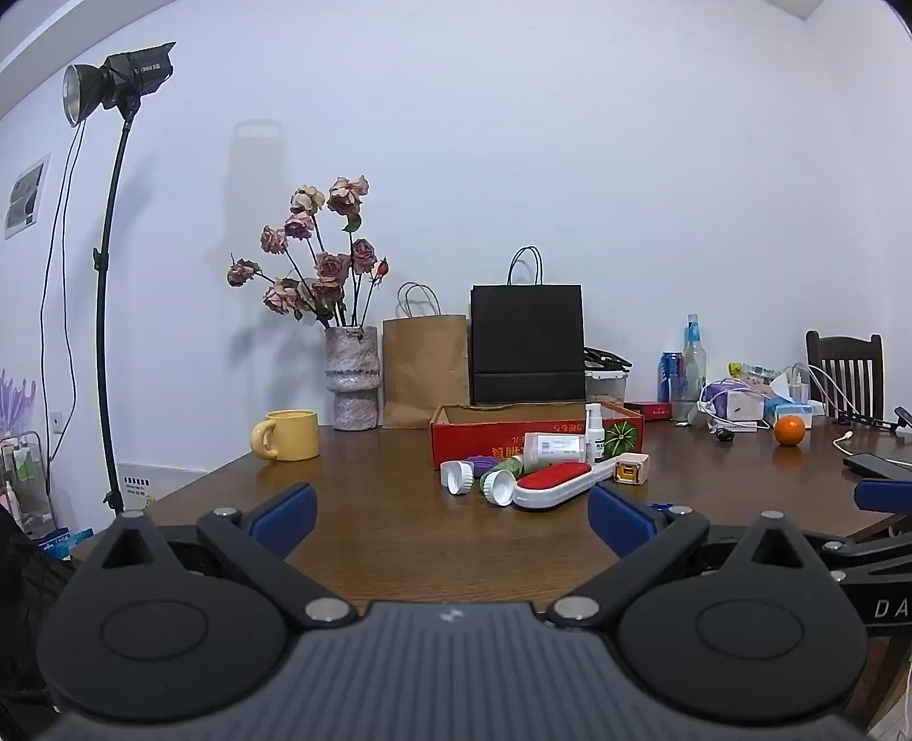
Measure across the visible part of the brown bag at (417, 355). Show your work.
Physical span ~ 20.6 cm
Opposite edges: (383, 356), (467, 354)
Span in the image = sqrt((467 - 383)**2 + (356 - 354)**2) = 84 px
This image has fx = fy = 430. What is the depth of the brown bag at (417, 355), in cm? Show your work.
Distance from the camera = focal length * physical span / span in the image = 430 * 20.6 / 84 = 105.5 cm
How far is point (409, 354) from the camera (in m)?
1.001
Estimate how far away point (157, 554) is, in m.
0.062
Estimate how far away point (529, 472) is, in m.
0.550
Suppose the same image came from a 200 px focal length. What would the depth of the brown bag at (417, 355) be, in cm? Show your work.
Distance from the camera = focal length * physical span / span in the image = 200 * 20.6 / 84 = 49.0 cm
